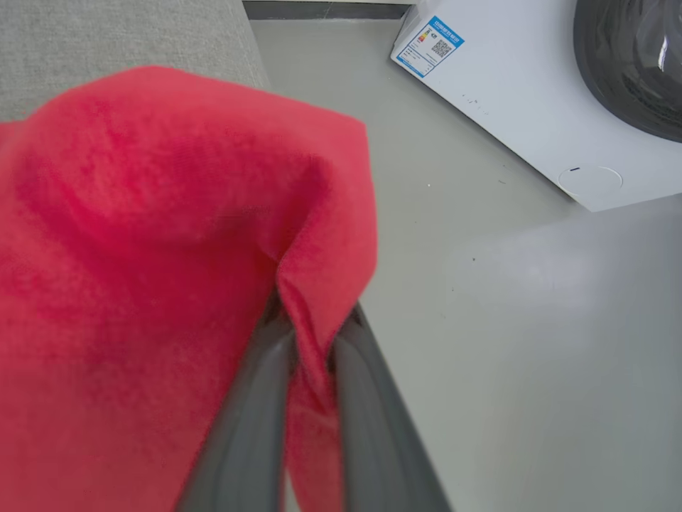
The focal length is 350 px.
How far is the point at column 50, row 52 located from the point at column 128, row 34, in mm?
Around 37 millimeters, point to point.
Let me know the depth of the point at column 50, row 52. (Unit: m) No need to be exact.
The camera is 0.13 meters from the point at column 50, row 52.
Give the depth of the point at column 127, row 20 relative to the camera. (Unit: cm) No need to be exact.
16 centimeters or so.
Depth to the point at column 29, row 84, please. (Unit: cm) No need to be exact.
That's 13 centimeters.
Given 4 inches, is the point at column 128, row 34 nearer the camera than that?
nope
